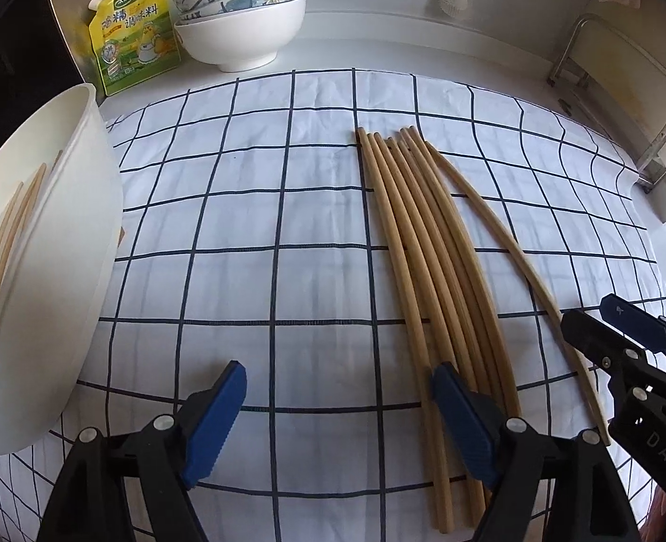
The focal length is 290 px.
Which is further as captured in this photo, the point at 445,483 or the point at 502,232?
the point at 502,232

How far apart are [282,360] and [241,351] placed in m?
0.020

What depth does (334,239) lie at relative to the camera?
0.148m

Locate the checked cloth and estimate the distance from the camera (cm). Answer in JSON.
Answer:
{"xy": [244, 236], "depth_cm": 14.9}

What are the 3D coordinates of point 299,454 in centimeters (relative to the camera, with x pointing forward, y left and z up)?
(10.4, 1.5, -7.7)

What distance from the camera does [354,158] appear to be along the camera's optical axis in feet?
0.574

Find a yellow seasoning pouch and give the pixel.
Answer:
[132,34]

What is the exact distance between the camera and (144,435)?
0.061m

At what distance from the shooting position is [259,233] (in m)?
0.150

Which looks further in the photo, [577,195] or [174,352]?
[577,195]

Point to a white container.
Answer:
[56, 275]

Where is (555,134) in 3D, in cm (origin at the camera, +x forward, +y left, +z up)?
(18.0, -19.7, 12.7)

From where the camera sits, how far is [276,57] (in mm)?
259

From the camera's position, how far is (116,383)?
113 millimetres

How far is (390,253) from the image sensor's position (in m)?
0.145

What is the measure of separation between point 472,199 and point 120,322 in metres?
0.221

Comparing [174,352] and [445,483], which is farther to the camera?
[174,352]

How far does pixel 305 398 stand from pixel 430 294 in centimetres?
7.5

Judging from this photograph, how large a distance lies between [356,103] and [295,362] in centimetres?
18.4

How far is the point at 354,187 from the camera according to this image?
0.164 m
